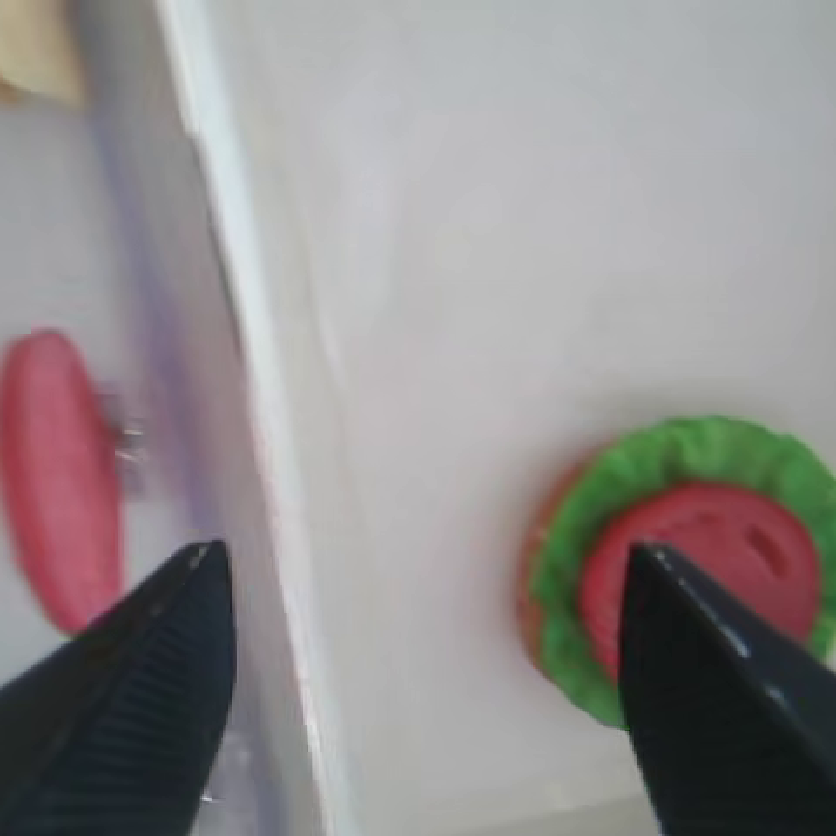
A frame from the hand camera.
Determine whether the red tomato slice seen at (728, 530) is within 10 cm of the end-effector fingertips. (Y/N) N.
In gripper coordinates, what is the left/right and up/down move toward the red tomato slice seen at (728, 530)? Right: 10.2 cm / down: 8.1 cm.
